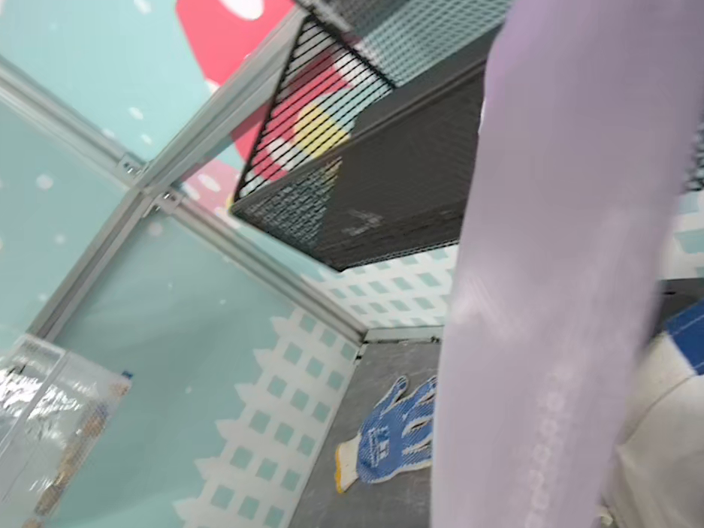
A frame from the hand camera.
Need to know the nearer one: point x=42, y=324 or point x=245, y=387. Use a full sentence.
Out of point x=42, y=324 and point x=245, y=387, closest to the camera is point x=42, y=324.
Say the depth of point x=328, y=67. Use a full sentence.
Along the camera's viewing axis, point x=328, y=67 is 38 centimeters out.
need distance point x=328, y=67 to point x=42, y=324
Use a full sentence.
The estimated distance from point x=42, y=324 to point x=328, y=67 is 55 centimeters.
Tell me if point x=30, y=8 is beyond 150 centimeters from the camera. (yes/no)
No
Next: point x=336, y=69 or point x=272, y=518, which is closer to the camera? Use a full sentence.
Looking at point x=336, y=69 and point x=272, y=518, what sits nearer the lens is point x=336, y=69.
Need depth of point x=359, y=384 from the camera. Use a full sentence.
Point x=359, y=384 lies at roughly 86 centimeters from the camera.
Give an estimate of the distance between point x=272, y=518 and point x=336, y=69. Use a full sentence.
Measured in 3D, the distance from point x=272, y=518 to point x=336, y=69 is 73 centimeters.
